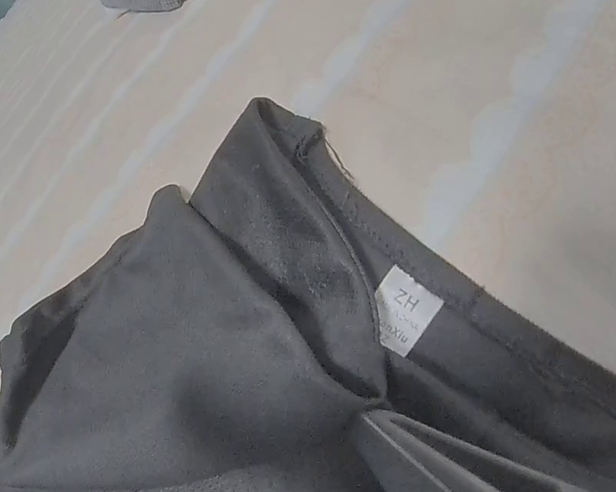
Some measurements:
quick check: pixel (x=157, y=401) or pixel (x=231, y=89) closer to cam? pixel (x=157, y=401)
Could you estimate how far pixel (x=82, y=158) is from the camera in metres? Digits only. 0.246
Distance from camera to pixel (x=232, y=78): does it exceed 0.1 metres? yes
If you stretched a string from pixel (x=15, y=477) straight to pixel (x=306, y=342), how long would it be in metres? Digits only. 0.159
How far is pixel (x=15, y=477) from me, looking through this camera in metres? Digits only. 0.141
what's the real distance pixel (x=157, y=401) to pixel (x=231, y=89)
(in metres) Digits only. 0.159
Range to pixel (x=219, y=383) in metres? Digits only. 0.128
